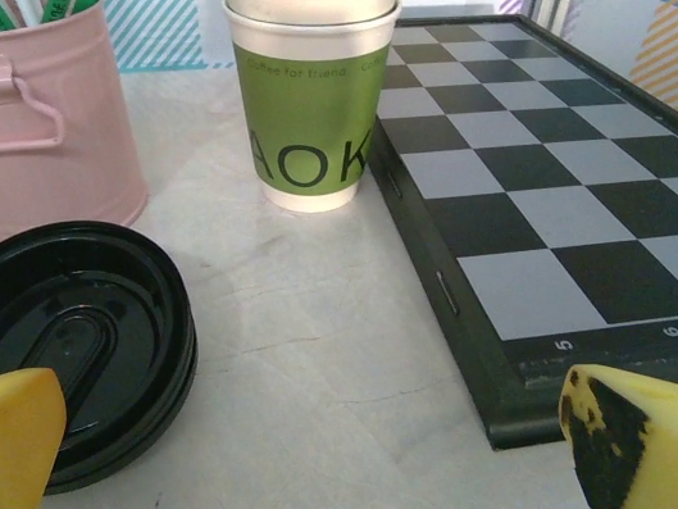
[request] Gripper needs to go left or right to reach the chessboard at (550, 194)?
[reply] I'd say right.
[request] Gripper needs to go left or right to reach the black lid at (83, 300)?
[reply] I'd say left.
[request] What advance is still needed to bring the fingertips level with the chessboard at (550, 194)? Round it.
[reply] 15 centimetres along the approach axis.
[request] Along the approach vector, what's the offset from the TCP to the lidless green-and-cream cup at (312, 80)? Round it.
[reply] Approximately 17 centimetres.
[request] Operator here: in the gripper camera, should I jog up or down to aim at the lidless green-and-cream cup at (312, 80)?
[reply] Head up to aim at the lidless green-and-cream cup at (312, 80).
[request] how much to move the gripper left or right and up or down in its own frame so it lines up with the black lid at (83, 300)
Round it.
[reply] Aligning the claw with the black lid at (83, 300) in the gripper frame takes 9 centimetres left and 5 centimetres down.
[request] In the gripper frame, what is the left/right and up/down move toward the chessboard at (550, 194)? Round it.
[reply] Aligning the claw with the chessboard at (550, 194) in the gripper's own frame takes 11 centimetres right and 3 centimetres down.
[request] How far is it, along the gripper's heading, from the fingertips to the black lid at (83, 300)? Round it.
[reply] The black lid at (83, 300): 9 centimetres.
